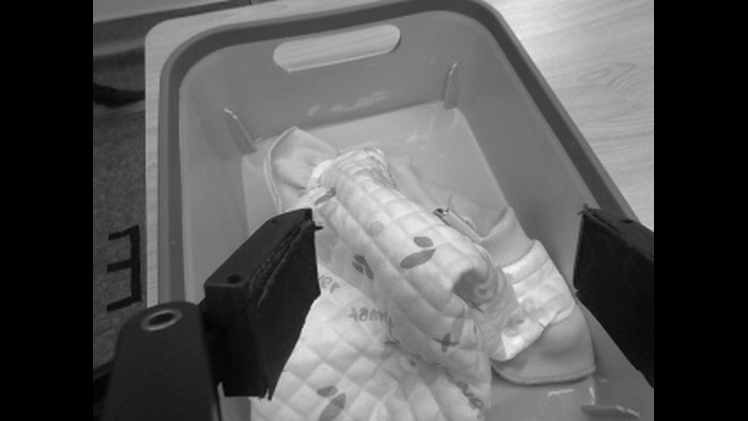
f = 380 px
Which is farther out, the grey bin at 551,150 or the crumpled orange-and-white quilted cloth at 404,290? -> the grey bin
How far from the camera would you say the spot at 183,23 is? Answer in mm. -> 374 mm
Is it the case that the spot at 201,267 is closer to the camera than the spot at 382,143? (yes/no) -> yes
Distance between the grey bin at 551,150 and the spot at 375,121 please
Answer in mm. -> 144 mm
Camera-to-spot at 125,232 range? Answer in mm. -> 944 mm
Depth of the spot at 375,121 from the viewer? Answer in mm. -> 299 mm
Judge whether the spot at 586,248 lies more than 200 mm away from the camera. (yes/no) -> no
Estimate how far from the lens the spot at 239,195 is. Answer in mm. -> 261 mm
